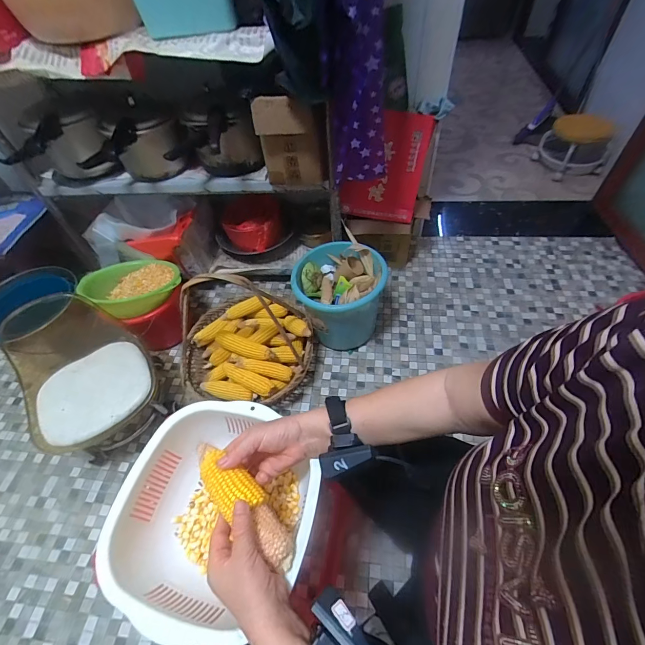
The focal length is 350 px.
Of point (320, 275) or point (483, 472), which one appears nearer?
point (483, 472)

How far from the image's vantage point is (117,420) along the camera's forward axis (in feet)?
3.017

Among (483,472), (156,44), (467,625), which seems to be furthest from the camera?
(156,44)

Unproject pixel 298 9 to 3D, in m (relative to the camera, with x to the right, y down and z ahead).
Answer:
(-0.044, -0.564, 0.622)

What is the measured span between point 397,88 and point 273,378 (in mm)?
1020

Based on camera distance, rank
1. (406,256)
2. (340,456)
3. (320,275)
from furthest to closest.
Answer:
(406,256)
(320,275)
(340,456)

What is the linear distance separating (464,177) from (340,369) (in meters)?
1.129

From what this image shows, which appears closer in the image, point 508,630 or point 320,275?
point 508,630

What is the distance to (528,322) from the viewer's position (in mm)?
1179

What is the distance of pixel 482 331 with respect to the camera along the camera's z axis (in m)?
1.186

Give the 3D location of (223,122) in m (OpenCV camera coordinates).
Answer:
(-0.264, -0.535, 0.925)

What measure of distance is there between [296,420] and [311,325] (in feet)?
2.315

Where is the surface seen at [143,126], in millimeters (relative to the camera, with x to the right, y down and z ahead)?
(-496, -544, 958)

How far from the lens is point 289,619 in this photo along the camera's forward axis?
0.339 metres

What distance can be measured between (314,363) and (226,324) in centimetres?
33.5

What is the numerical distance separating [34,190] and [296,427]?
132.7 cm

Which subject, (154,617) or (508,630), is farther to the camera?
(154,617)

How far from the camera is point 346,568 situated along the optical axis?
85.6cm

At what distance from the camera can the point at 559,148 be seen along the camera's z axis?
1.533 metres

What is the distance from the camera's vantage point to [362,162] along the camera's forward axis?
0.890m

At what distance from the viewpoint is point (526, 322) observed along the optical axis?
1180 millimetres

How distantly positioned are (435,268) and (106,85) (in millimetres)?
1166

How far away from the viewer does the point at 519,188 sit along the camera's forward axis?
1.551 m
